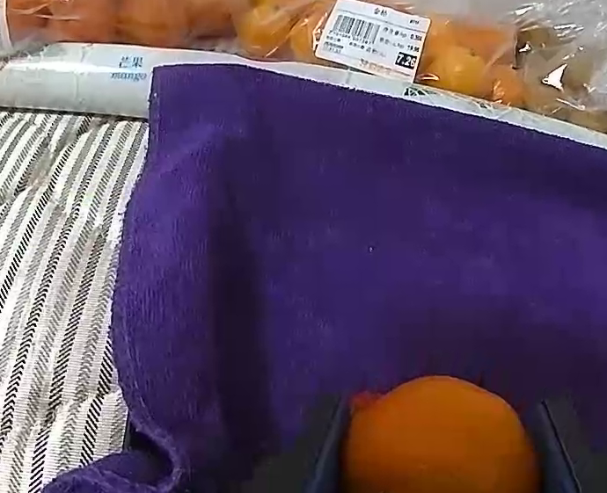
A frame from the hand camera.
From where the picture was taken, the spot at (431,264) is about 8 inches away.
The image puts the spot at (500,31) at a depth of 11 inches.
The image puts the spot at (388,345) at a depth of 7 inches.
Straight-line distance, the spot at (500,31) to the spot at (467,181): 5 inches.
